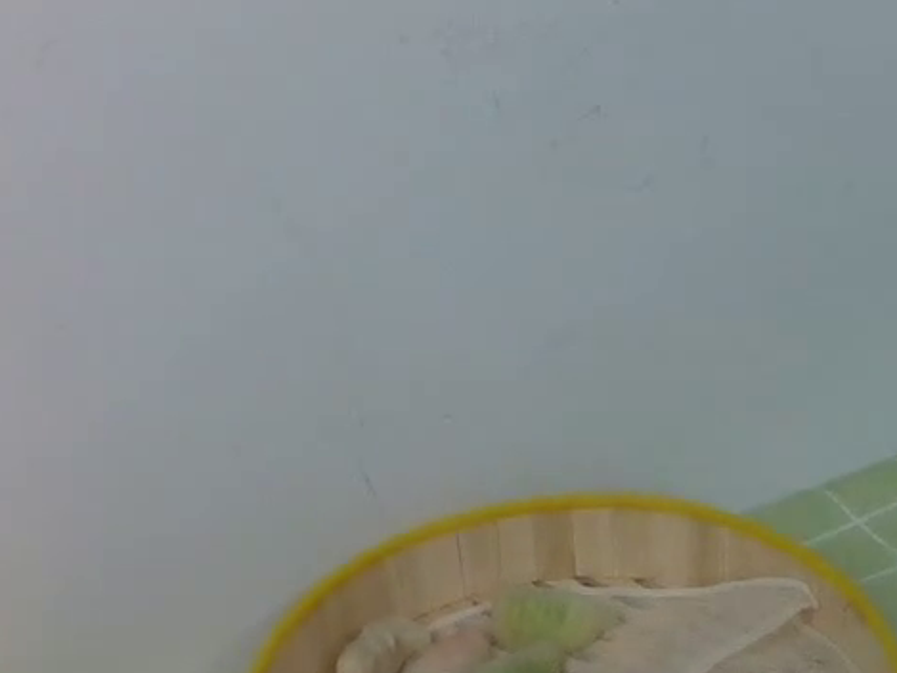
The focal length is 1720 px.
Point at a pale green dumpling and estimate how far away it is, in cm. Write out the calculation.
Position in the image: (559, 618)
Opposite edges: (492, 617), (616, 622)
Size in the image = sqrt((616 - 492)^2 + (622 - 617)^2) = 124 px
Real size: about 5.5 cm
Depth = focal length * real size / size in the image = 1720 * 5.5 / 124 = 76.3 cm
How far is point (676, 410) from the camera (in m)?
0.801
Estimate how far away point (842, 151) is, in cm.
76.7
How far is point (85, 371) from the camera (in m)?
0.636
